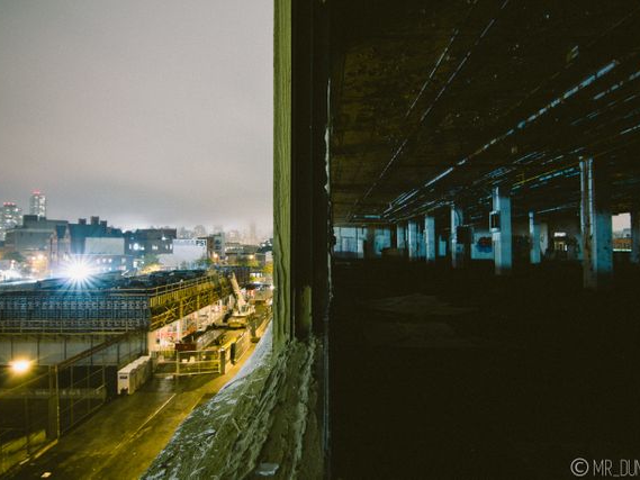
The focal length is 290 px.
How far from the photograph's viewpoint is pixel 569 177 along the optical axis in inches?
492

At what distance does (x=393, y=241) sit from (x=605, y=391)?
117ft

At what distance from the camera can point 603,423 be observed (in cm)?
244

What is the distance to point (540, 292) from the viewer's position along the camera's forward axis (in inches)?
375

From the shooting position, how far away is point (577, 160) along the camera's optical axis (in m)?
9.92

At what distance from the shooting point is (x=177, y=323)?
53.2ft

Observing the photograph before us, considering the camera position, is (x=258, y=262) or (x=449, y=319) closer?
(x=449, y=319)

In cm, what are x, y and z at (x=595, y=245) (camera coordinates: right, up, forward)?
(929, -19, 962)

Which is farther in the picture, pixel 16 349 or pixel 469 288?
pixel 16 349

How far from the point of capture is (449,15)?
3830 mm

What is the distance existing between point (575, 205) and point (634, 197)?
2.99m

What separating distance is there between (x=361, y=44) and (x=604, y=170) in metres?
10.5

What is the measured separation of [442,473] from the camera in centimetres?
196

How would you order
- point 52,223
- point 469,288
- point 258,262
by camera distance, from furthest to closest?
1. point 52,223
2. point 258,262
3. point 469,288

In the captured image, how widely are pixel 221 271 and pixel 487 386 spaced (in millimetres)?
27721

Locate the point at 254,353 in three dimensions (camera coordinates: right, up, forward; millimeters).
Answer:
(-347, -609, 1578)

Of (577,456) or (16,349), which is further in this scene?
(16,349)

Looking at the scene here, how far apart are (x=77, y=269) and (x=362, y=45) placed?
62.3 metres

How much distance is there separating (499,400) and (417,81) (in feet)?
17.3

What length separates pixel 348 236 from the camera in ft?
121

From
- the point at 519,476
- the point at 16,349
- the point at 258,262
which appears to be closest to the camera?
the point at 519,476

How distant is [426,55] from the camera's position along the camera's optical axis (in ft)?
15.4

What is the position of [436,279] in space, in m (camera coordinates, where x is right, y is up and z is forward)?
(5.54, -1.86, 13.68)
